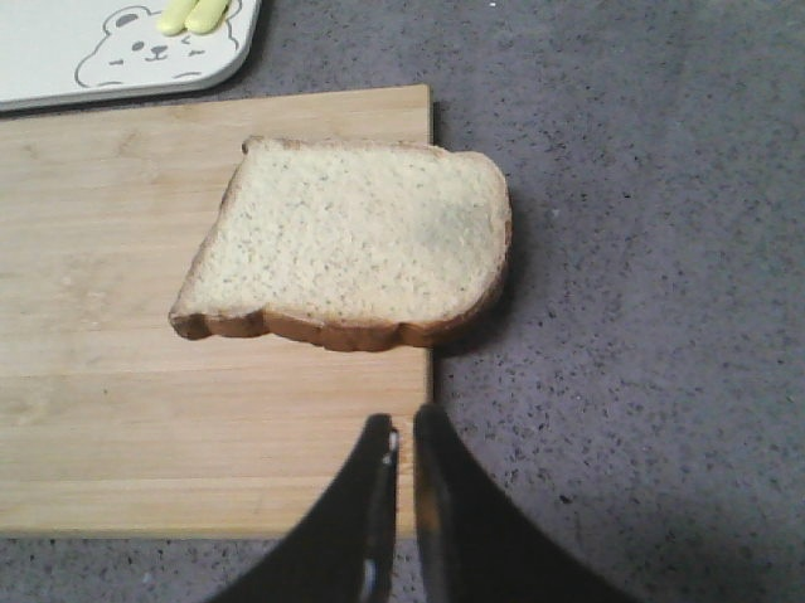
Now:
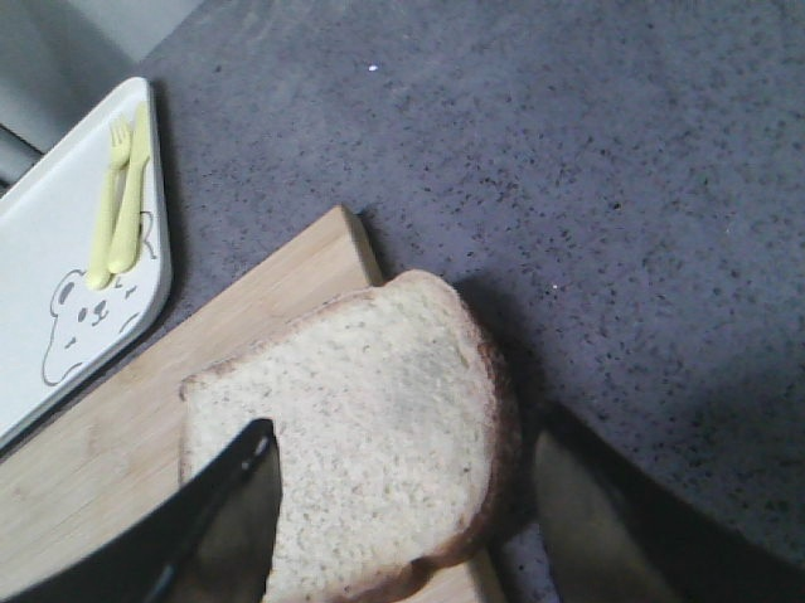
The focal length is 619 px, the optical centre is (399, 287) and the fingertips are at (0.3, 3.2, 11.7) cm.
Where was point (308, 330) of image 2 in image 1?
[376, 152]
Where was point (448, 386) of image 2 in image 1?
[472, 236]
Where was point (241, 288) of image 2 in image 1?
[316, 100]
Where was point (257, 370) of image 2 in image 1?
[321, 159]
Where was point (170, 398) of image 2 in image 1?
[218, 147]
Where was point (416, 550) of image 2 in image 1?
[406, 317]
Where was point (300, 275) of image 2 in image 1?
[371, 117]
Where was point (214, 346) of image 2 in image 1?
[273, 130]
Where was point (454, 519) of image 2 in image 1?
[442, 311]
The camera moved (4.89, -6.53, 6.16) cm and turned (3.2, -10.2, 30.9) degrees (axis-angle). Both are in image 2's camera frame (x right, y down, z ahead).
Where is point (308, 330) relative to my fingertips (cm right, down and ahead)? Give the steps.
In image 1: (376, 152)
Lens distortion: small
Corrected for the turn = (376, 152) rotated by (-3.2, 10.2, -30.9) degrees = (424, 188)
Shift in y = 188 - 330 = -142 px
Pixels from centre = 188 - 287 = -99 px
Depth = (focal length · move down - pixels from centre · move ahead) / shift = (619 · (-6.53) - (-99) · 6.16) / (-142) = (-4042.07 - (-609.84)) / (-142) = -3432.23 / (-142) = 24.2 cm
Right of the camera = (x - centre x) · depth / focal length = (308 - 399) · 24.2 / 619 = -3.6 cm
Down from the camera = (y - centre y) · depth / focal length = (330 - 287) · 24.2 / 619 = 1.7 cm
Offset = (right, down, depth) - fingertips = (-3.6, 1.7, 24.2) - (0.3, 3.2, 11.7) = (-3.9, -1.5, 12.5) cm
Between the fingers? no
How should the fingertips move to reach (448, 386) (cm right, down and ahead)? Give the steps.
In image 1: (472, 236)
Lens distortion: small
Corrected for the turn = (472, 236) rotated by (-3.2, 10.2, -30.9) degrees = (552, 207)
Shift in y = 207 - 386 = -179 px
Pixels from centre = 207 - 287 = -80 px
Depth = (focal length · move down - pixels from centre · move ahead) / shift = (619 · (-6.53) - (-80) · 6.16) / (-179) = (-4042.07 - (-492.8)) / (-179) = -3549.27 / (-179) = 19.8 cm
Right of the camera = (x - centre x) · depth / focal length = (448 - 399) · 19.8 / 619 = 1.6 cm
Down from the camera = (y - centre y) · depth / focal length = (386 - 287) · 19.8 / 619 = 3.2 cm
Offset = (right, down, depth) - fingertips = (1.6, 3.2, 19.8) - (0.3, 3.2, 11.7) = (1.3, 0.0, 8.1) cm
Between the fingers? no
